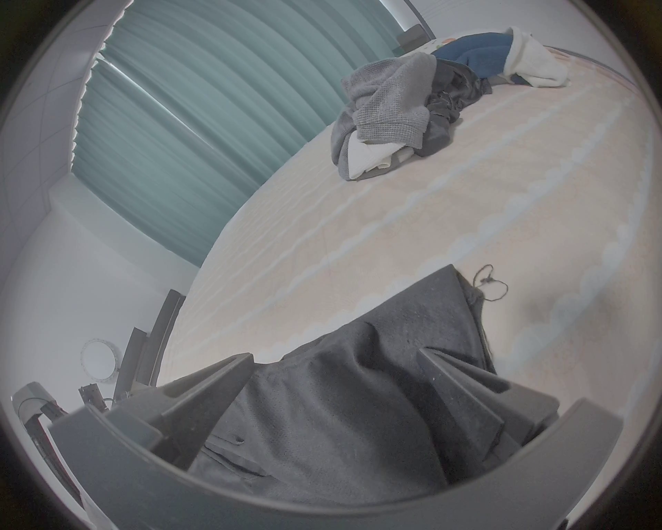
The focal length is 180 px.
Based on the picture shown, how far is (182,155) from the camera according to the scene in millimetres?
1094

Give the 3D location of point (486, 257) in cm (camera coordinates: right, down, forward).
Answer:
(10.5, -0.5, 9.6)

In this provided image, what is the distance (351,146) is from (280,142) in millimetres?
1258

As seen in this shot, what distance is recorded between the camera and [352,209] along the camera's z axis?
0.741ft

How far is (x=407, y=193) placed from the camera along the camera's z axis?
178 millimetres

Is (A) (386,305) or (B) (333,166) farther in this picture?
(B) (333,166)

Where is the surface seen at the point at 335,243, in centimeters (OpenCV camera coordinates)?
(0.6, -2.6, 21.1)

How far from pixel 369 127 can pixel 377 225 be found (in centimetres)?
12.5

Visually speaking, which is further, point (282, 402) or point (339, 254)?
point (339, 254)

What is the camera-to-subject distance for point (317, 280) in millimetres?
198

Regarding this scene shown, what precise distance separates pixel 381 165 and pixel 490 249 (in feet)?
0.583

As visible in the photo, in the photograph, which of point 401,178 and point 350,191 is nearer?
point 401,178

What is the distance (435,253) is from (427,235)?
21 mm

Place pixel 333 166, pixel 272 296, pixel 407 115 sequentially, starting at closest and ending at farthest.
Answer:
pixel 407 115 → pixel 272 296 → pixel 333 166

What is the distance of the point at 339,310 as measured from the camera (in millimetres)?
156

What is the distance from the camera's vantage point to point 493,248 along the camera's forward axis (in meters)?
0.095

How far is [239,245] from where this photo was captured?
56.1cm

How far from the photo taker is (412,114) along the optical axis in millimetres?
159

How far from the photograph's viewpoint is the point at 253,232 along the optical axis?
52.7 centimetres

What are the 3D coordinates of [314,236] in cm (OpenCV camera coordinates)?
(-2.2, -4.0, 25.2)

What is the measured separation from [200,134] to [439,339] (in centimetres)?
177.2

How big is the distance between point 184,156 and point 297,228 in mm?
1666

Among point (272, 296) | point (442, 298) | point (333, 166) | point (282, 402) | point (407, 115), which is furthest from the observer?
point (333, 166)
